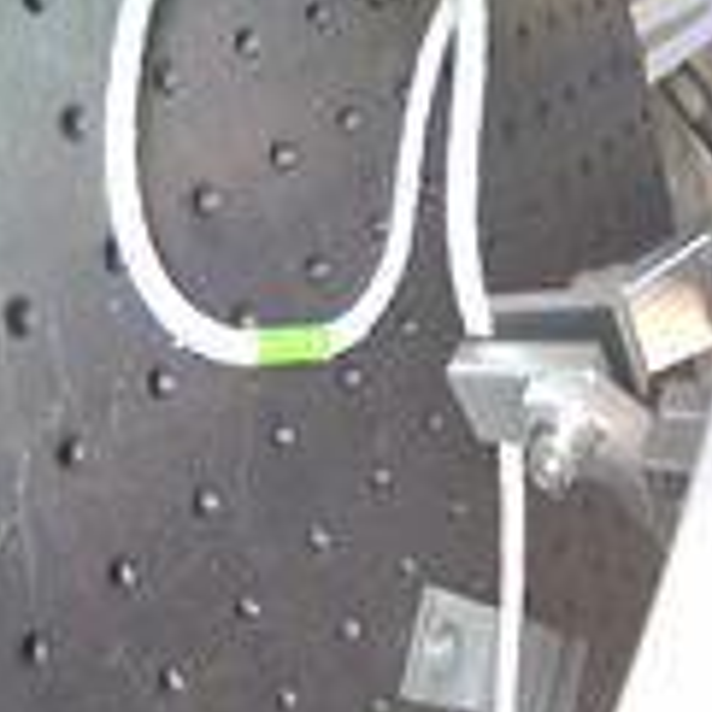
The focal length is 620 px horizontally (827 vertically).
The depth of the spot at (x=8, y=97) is 4.5 inches.
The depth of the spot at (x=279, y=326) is 6.2 inches.
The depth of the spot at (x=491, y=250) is 8.3 inches.
